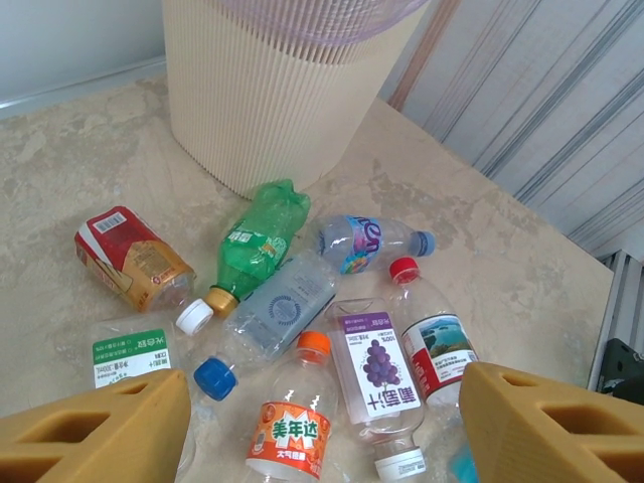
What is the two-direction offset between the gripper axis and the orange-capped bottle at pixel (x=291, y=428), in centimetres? The alignment correction needed for the orange-capped bottle at pixel (x=291, y=428) in the tool frame is 2.1 centimetres left and 17.9 centimetres down.
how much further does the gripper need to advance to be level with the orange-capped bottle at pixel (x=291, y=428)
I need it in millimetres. In the pointing direction, the distance still to close between the jaws and the orange-capped bottle at pixel (x=291, y=428) is 128 millimetres.
